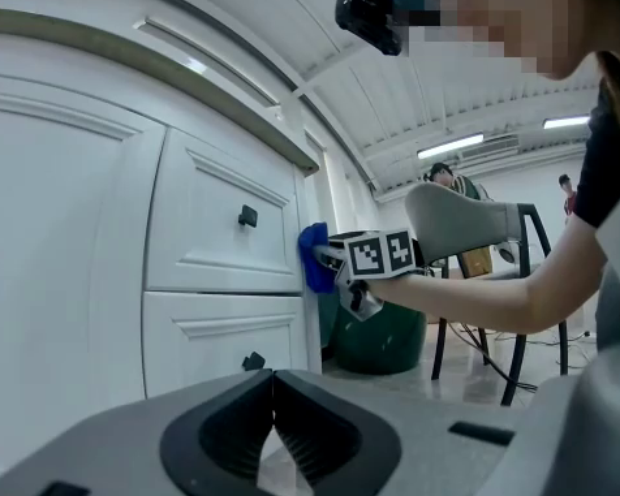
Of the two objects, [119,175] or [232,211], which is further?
[232,211]

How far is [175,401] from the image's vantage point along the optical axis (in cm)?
5.2

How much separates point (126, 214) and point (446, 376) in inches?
51.52

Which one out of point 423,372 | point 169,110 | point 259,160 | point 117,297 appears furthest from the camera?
point 423,372

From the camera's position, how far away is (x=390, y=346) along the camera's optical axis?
0.920 m

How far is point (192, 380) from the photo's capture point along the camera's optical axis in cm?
16.2

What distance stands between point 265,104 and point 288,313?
227.5 cm

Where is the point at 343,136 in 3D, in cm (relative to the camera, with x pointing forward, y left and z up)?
(287.8, -53.5, 169.0)

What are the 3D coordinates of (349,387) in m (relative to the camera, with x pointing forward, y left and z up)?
(0.079, -0.021, -0.064)

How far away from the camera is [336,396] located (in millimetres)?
70

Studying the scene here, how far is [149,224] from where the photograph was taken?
0.169 meters

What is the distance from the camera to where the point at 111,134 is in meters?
0.144

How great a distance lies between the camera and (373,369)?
94.9 centimetres

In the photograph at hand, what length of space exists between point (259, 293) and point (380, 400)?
0.828 feet

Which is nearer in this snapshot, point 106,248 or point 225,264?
point 106,248

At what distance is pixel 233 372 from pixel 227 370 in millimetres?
12

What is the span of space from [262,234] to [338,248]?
0.165 metres

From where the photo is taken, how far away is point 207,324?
19.8 cm

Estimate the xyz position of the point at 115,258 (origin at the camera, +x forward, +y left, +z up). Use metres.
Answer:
(0.132, 0.182, -0.003)

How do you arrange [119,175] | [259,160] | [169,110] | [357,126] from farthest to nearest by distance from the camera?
[357,126]
[259,160]
[169,110]
[119,175]

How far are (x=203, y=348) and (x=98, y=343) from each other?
0.116 m

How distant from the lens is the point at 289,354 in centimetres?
31.5

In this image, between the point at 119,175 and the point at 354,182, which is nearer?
the point at 119,175
